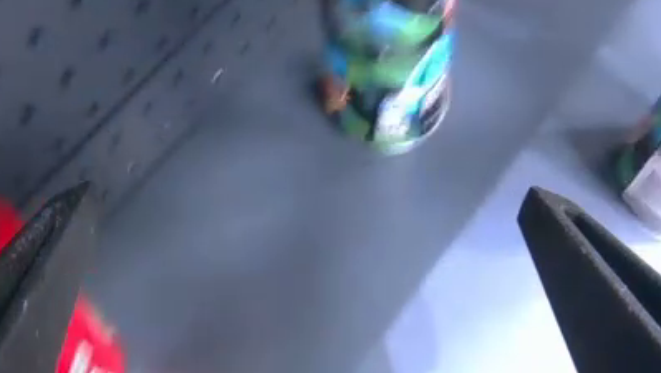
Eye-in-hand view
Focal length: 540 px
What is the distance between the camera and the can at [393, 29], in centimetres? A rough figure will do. Maybe 24 cm.
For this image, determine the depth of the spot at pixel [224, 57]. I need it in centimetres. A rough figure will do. About 33 cm from the camera.
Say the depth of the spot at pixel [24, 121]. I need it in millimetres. Estimated at 241 mm.
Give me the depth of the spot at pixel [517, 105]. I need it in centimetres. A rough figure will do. Estimated at 33 cm.
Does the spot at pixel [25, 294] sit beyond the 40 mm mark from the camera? Yes
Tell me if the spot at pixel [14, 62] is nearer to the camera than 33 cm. Yes
